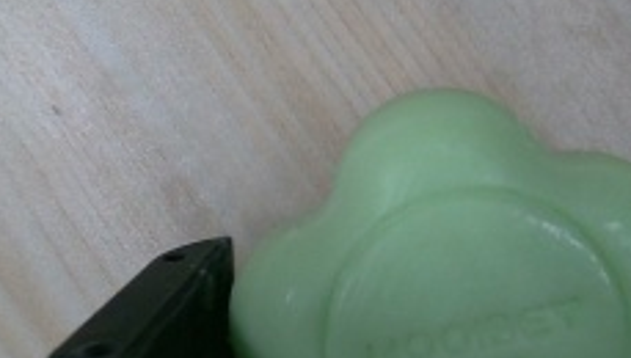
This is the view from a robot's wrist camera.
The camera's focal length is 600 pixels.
- From this vantage point, how far off is the green flower-shaped soap at <469, 334> (millimetres)? Digits only.
= 70
- What's the camera's distance to the spot at <312, 152> (millimetres)? Digits only.
= 109
- How far into the scene is the spot at <599, 86>, counting from the camera (millimetres)? Digits only.
= 103
- Is the spot at <425, 265> at less than 34 mm from the camera? Reply YES or NO.
= NO
- From this vantage point, how far off is the spot at <469, 257> (millimetres)? Digits only.
= 70
- what's the real distance the spot at <560, 4> to the green flower-shaped soap at <469, 334>
I need it in millimetres. Digits only.
= 65
- Check whether the distance from the camera to the spot at <560, 4> is below 56 mm. Reply YES or NO.
= NO
